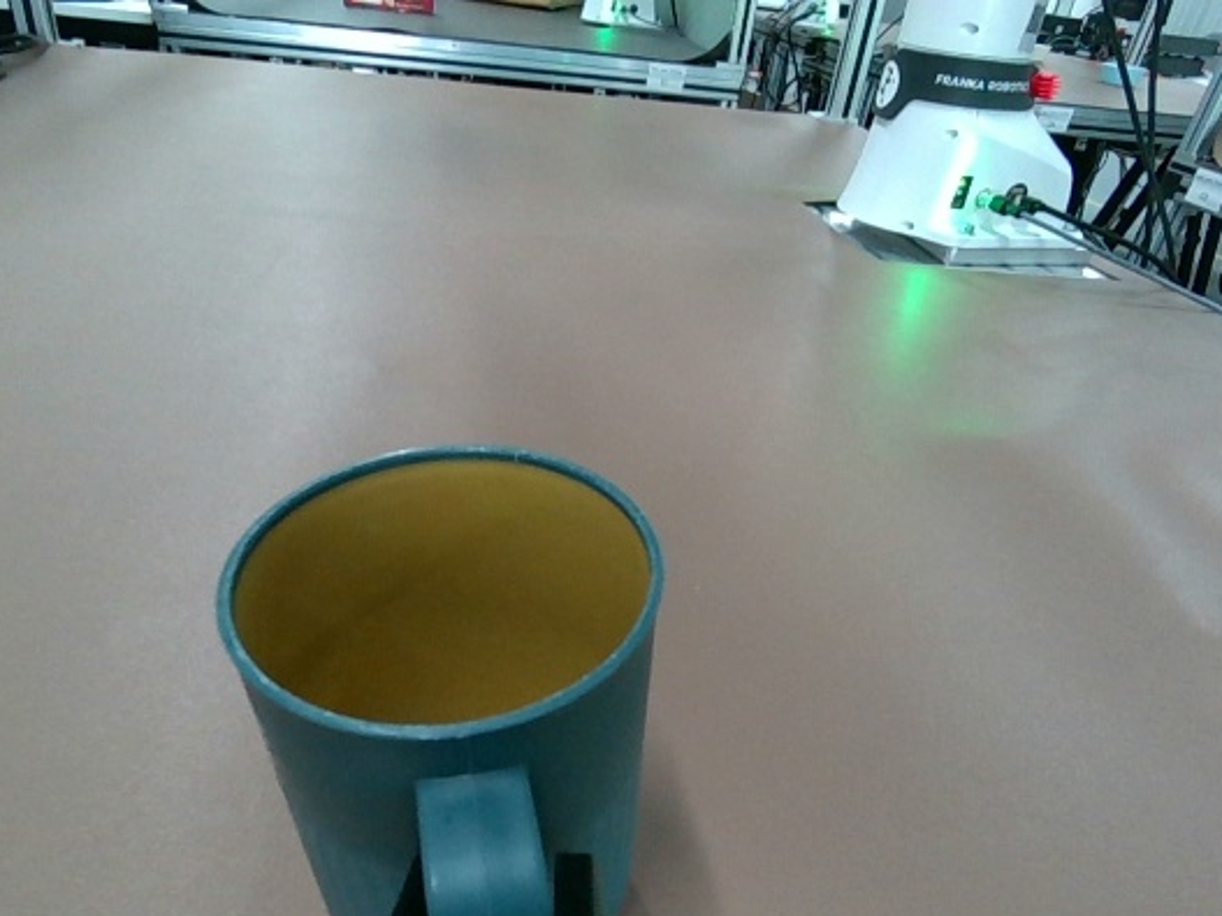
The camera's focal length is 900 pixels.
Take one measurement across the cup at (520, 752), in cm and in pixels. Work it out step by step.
Real span ~ 7.0 cm
Opposite edges: (302, 837), (646, 704)
Span in pixels = sqrt((646 - 302)**2 + (837 - 704)**2) = 369 px
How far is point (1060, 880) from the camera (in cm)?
24.5
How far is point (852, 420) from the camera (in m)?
0.482
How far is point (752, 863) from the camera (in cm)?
24.2
